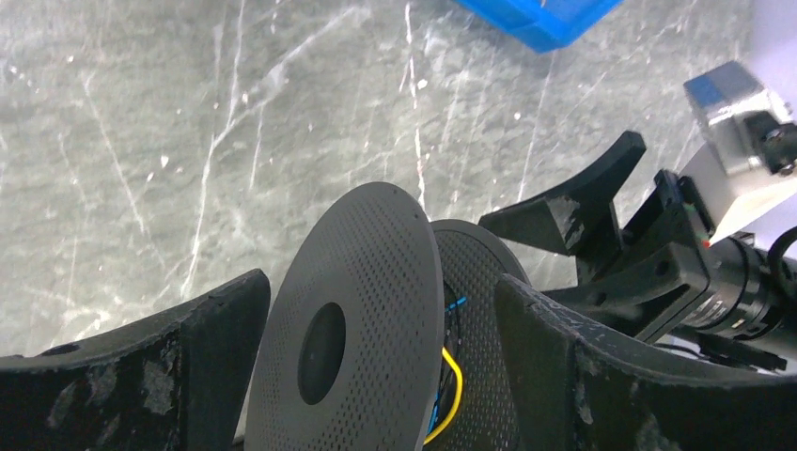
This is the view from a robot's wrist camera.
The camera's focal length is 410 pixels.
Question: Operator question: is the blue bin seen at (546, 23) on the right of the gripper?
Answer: Yes.

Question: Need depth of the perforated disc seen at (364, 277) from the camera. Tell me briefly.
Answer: 183 millimeters or so.

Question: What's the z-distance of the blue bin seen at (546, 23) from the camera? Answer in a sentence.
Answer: Its depth is about 326 millimeters.

